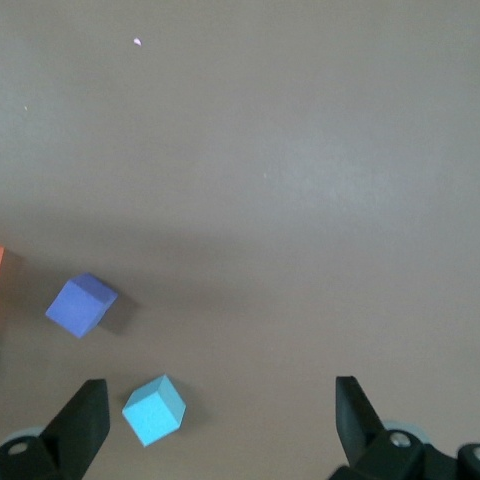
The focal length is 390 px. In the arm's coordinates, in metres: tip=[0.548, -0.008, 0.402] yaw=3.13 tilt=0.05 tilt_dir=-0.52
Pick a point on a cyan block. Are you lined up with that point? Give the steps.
Cyan block: pixel (153, 410)
Spot straight below the gripper: (249, 256)
Error right in the picture: about -0.136 m
Error up in the picture: about -0.208 m
Picture right, in the arm's axes = (cos(yaw), sin(yaw)) = (cos(3.13), sin(3.13)) = (-1.000, 0.012)
Picture up, in the arm's axes = (-sin(yaw), cos(yaw)) = (-0.012, -1.000)
Move = error right * picture right + error up * picture up = -0.136 * (-1.000, 0.012) + (-0.208) * (-0.012, -1.000) = (0.138, 0.206) m
Goal = tip + move = (0.548, -0.008) + (0.138, 0.206) = (0.686, 0.198) m
Length of the move = sqrt(0.138^2 + 0.206^2) = 0.248 m
Lined up (within 0.02 m)? 0.248 >= 0.02, so no
